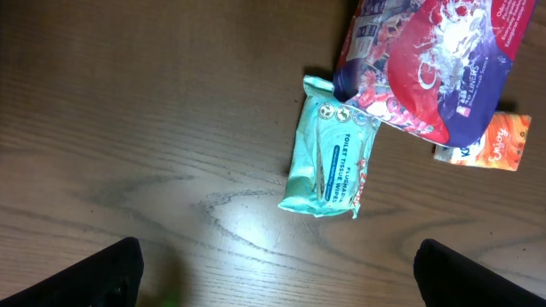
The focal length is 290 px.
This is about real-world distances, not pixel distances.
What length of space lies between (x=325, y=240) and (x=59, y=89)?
0.292m

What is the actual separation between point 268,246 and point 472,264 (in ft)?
0.823

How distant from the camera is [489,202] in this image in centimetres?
30.7

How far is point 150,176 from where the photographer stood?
0.922ft

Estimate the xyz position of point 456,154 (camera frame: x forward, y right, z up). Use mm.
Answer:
(264, 170, -1)

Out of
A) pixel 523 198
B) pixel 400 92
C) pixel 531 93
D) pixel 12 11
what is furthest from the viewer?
pixel 523 198

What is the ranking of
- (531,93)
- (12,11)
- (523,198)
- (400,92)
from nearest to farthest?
(400,92) < (12,11) < (531,93) < (523,198)

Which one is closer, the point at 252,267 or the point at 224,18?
the point at 224,18

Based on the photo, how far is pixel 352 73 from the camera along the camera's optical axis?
20.6 centimetres

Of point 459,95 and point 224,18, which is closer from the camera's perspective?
point 459,95

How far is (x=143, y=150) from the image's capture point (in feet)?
0.899

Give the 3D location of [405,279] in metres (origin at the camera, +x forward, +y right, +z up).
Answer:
(0.327, 0.152, -0.145)

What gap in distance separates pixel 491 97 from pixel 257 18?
0.197m

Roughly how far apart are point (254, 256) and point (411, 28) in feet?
0.836

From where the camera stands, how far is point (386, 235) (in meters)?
0.311

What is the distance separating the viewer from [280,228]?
0.993ft

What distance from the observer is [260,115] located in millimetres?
271

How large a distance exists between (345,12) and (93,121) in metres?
0.246

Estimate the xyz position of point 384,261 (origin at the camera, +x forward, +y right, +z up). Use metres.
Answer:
(0.319, 0.124, -0.120)

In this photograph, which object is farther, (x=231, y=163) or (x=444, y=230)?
(x=444, y=230)

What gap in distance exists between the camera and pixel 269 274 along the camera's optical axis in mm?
317

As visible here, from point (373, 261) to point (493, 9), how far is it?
0.255m

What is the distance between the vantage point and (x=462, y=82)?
206 mm
